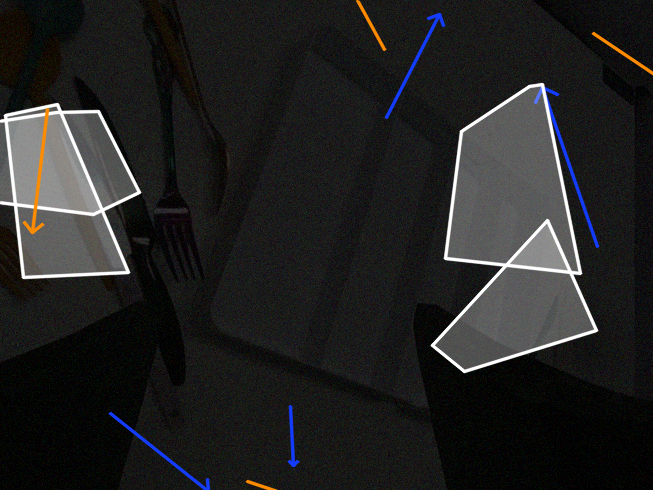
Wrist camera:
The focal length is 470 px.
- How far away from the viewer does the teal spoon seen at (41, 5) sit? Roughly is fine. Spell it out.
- twenty-eight centimetres
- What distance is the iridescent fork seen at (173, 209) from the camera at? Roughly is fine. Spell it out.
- thirty-three centimetres
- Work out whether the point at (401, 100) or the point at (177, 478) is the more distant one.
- the point at (401, 100)
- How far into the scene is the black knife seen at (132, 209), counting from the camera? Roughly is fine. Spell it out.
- thirty-one centimetres
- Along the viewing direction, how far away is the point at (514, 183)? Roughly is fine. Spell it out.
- fifty-four centimetres
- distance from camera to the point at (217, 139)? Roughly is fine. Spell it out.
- thirty-five centimetres
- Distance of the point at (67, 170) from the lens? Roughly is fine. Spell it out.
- twenty-nine centimetres
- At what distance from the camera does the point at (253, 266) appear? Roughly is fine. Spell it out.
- thirty-seven centimetres
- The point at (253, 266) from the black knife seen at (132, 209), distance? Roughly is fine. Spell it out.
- ten centimetres
